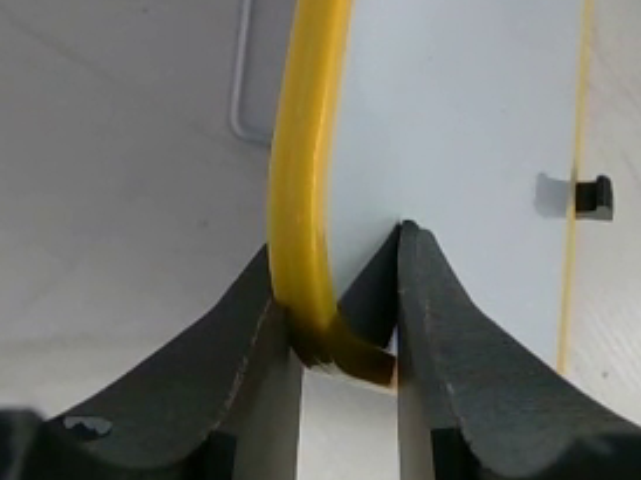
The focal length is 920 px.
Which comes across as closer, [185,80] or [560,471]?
[560,471]

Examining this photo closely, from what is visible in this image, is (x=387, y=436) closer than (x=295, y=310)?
No

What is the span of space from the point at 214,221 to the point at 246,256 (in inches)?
0.65

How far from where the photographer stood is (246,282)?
0.397ft

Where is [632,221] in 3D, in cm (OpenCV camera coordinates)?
(14.4, -0.9, 42.0)

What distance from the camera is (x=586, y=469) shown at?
0.114 ft

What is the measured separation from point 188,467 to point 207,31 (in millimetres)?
268

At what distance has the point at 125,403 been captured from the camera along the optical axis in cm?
8.3

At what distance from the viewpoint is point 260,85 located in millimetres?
315

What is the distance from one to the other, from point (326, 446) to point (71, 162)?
128mm

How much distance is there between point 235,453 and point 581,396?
1.34 inches

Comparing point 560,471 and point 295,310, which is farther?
point 295,310

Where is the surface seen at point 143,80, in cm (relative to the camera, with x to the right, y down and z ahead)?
(-5.6, -5.1, 29.1)

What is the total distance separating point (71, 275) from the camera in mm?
276

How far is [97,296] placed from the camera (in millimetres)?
280

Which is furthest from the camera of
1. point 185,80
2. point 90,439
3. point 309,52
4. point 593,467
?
point 185,80

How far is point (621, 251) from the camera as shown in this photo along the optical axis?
413mm

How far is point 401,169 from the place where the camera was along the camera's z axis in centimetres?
14.9

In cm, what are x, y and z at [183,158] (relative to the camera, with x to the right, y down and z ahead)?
(-4.4, -2.7, 29.8)

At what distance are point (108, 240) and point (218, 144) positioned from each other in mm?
49

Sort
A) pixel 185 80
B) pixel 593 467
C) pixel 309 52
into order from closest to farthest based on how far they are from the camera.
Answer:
pixel 593 467, pixel 309 52, pixel 185 80

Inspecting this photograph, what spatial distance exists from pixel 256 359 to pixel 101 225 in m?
0.20

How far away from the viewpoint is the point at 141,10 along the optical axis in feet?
0.96
